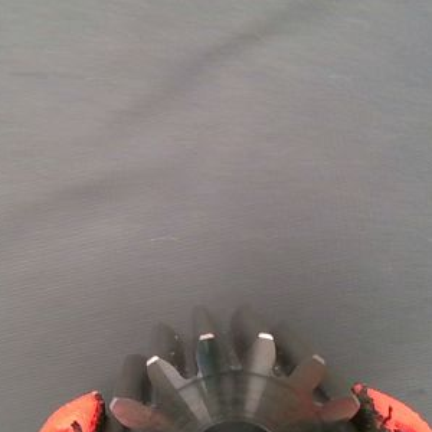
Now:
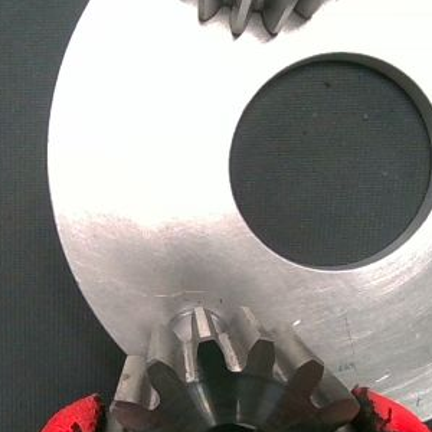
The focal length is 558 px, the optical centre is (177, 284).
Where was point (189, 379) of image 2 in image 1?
moved
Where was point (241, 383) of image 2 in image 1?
moved
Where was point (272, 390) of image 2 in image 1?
moved
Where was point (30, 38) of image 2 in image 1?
out of view
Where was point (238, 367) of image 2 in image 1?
moved
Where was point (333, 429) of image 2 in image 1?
on the gripper
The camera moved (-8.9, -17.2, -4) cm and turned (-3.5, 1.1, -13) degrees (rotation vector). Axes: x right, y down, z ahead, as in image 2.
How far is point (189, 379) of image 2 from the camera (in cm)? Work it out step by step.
In image 1: it moved, so can't triangulate
Depth ≈ 8.3 cm
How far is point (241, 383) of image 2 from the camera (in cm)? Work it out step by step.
In image 1: it moved, so can't triangulate
Depth ≈ 8.3 cm
